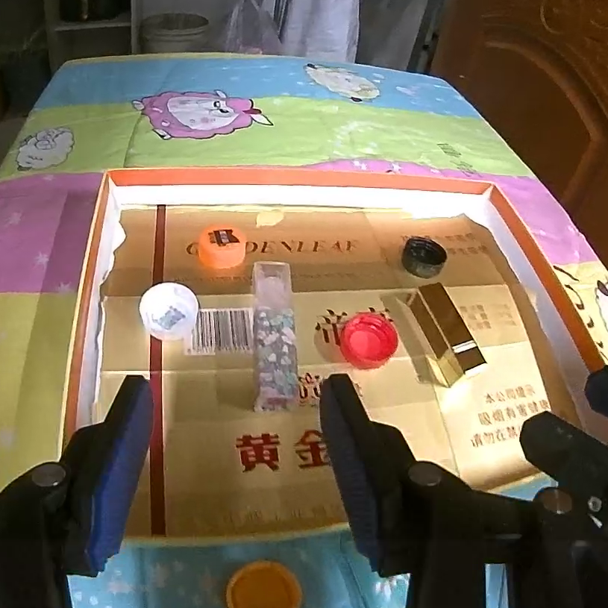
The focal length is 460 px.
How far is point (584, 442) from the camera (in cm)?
9.9
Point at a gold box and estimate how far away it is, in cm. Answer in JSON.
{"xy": [451, 344], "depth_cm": 23.1}
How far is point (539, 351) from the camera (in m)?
0.251
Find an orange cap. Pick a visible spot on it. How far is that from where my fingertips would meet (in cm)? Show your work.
Where the fingertips would meet: at (239, 387), depth ≈ 13.1 cm
Orange cap: at (221, 245), depth ≈ 27.8 cm
Ahead = object depth - fingertip depth = 27.8 - 13.1 = 14.7 cm
Right of the fingertips ≈ -1.1 cm
Down from the fingertips ≈ -4.8 cm
Distance = sqrt(ahead^2 + right^2 + down^2) = sqrt(14.7^2 + (-1.1)^2 + (-4.8)^2) = 15.5 cm
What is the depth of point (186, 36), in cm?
163.7
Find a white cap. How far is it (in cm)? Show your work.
Position in the image: (169, 312)
Opposite edges: (139, 311), (199, 311)
Size in the image = 199 - 139 = 60 px
Real size ≈ 3.1 cm
Distance from the camera = focal length * real size / size in the image = 460 * 3.1 / 60 = 23.8 cm
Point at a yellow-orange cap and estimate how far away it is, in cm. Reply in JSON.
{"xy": [262, 594], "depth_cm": 15.4}
